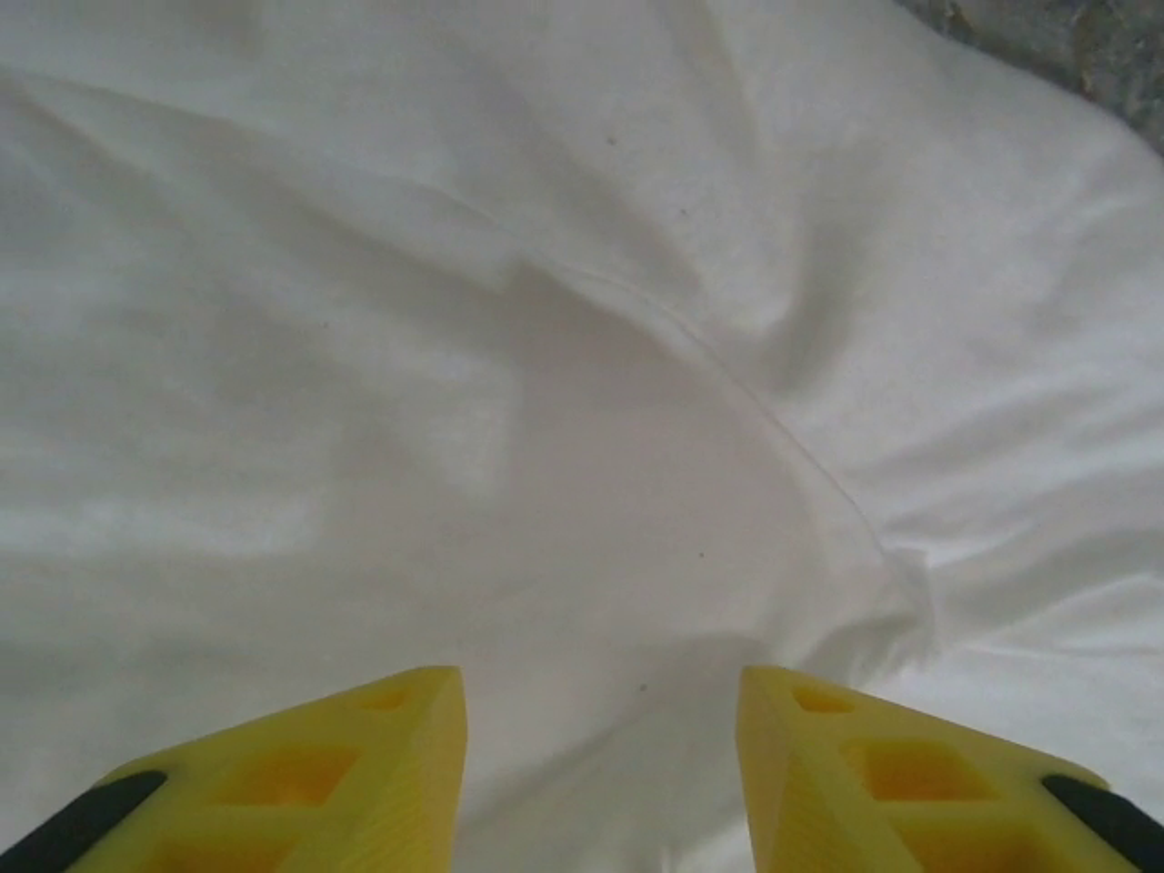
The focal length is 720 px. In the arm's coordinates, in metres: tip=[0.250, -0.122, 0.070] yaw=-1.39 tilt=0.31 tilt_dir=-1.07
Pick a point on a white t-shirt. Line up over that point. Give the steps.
White t-shirt: at (546, 364)
Where the gripper would land: (519, 517)
Gap right in the image ≈ 0.007 m
Gap up in the image ≈ 0.031 m
Image right, in the arm's axes = (cos(yaw), sin(yaw)) = (cos(-1.39), sin(-1.39)) = (0.180, -0.984)
Image up, in the arm's axes = (-sin(yaw), cos(yaw)) = (0.984, 0.180)
Move = gap right · image right + gap up · image up = 0.007 · (0.180, -0.984) + 0.031 · (0.984, 0.180) = (0.032, -0.001) m
New position = tip + move = (0.250, -0.122) + (0.032, -0.001) = (0.282, -0.123) m
Length of the move = √(0.032² + (-0.001)²) = 0.032 m
Already lined up (within 0.02 m)? 0.032 ≥ 0.02, so no
